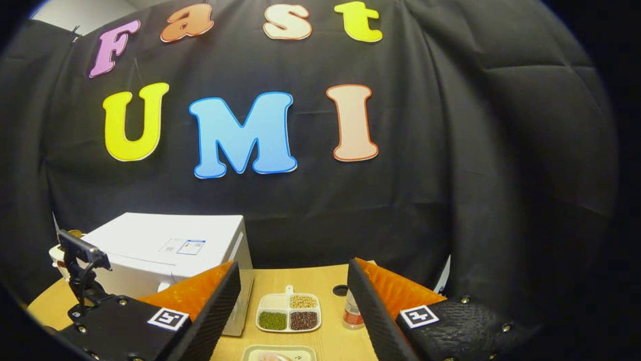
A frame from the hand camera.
**Compute the depth of the spot at pixel (476, 188) in camera coordinates. I need it in centimeters. Number only.**
52

**Please tell me the depth of the spot at pixel (130, 72) as seen from the camera. I need it in centimeters. Number only.**
49

**The spot at pixel (167, 175) to the spot at pixel (130, 72), how far, in centimeters? Number only.**
52

